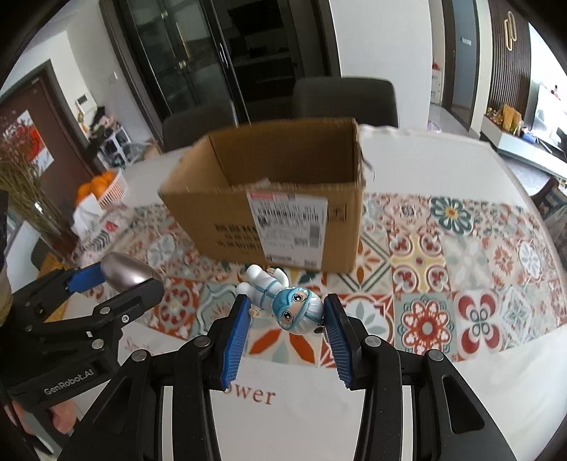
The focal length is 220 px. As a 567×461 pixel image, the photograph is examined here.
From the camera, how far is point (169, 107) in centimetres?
138.4

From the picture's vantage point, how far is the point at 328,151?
0.290 meters

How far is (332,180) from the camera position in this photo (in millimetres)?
331

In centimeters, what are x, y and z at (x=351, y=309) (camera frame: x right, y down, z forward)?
(8.1, 8.2, 25.8)

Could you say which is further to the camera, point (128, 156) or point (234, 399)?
point (128, 156)

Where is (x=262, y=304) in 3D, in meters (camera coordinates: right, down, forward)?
(-0.014, 0.033, 0.117)

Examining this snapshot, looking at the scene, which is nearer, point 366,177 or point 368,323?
point 368,323

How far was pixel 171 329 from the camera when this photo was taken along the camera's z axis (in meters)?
0.284

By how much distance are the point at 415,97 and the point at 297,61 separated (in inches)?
32.82

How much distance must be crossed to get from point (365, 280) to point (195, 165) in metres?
0.293

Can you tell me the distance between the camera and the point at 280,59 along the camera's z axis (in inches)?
89.31

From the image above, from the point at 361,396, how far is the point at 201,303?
0.832 feet

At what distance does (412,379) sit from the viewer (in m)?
0.060

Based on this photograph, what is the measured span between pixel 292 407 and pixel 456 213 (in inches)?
15.74

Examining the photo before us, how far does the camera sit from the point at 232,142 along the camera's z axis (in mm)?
311

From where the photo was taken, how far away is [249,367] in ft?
0.778

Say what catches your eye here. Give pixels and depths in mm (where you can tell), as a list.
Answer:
- patterned tile mat (443, 268): 257 mm
- white table (407, 422)

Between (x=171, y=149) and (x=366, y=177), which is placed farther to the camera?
(x=171, y=149)
